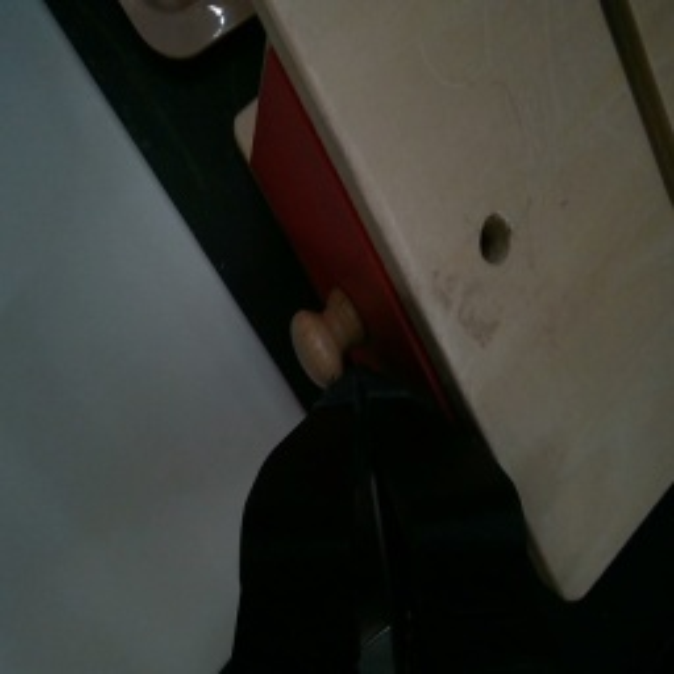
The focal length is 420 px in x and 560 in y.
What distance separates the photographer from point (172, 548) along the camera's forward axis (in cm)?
19.1

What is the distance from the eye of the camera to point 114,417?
0.182 metres

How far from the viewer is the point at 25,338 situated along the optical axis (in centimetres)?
17.2

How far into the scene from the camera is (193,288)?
0.187 metres

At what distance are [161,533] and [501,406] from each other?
158mm

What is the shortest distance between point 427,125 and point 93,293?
0.500 feet

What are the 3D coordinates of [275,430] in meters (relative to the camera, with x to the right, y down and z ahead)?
(-0.030, 0.030, 0.199)

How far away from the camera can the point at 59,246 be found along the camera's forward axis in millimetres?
173

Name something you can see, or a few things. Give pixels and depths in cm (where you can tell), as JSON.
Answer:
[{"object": "drawer", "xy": [285, 198]}, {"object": "small tan knob", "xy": [322, 340], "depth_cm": 13.2}]

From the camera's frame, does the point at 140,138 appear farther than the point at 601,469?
Yes

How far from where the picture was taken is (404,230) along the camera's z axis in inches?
3.71

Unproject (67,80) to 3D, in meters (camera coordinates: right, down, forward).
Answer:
(-0.112, -0.083, 0.170)

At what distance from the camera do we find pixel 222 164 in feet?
0.613

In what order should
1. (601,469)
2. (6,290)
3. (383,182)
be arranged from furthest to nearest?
(6,290), (601,469), (383,182)

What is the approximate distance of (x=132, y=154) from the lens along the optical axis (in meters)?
0.178

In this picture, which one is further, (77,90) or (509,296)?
(77,90)

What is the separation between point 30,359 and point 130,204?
0.064m

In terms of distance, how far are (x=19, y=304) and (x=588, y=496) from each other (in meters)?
0.214
